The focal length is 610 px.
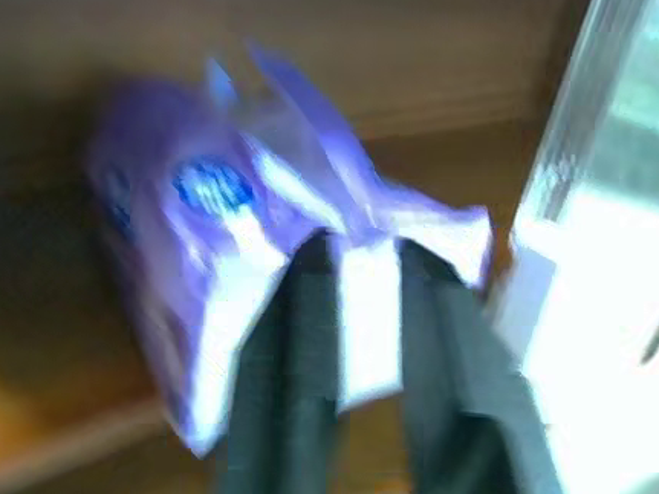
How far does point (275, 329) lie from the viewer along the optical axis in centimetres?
8.5

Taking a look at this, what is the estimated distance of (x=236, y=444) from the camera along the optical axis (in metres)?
0.071

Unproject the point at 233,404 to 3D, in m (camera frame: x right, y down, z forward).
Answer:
(-0.012, 0.020, 0.077)

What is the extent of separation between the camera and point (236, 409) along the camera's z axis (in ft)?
0.248

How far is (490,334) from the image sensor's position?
0.090 m

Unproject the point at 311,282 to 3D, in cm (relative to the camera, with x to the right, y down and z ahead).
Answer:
(-0.3, 0.5, 9.3)

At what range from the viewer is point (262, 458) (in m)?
0.069

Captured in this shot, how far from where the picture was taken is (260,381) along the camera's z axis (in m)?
0.078

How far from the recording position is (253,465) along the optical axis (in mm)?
69

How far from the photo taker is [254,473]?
6.8cm

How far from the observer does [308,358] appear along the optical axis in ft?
0.260
